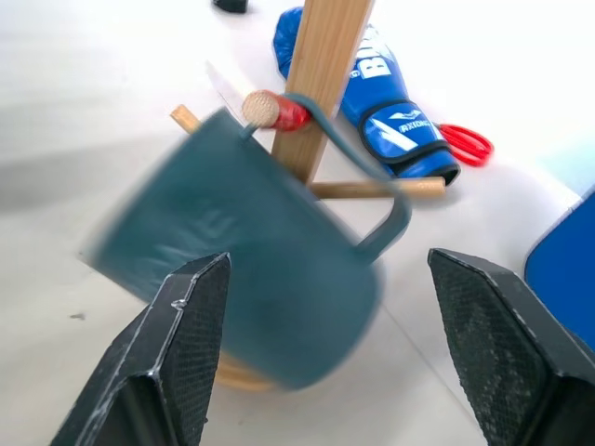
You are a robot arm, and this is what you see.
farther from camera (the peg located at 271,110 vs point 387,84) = point 387,84
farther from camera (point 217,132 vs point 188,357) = point 217,132
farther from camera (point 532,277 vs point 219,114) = point 532,277
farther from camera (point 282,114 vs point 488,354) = point 282,114
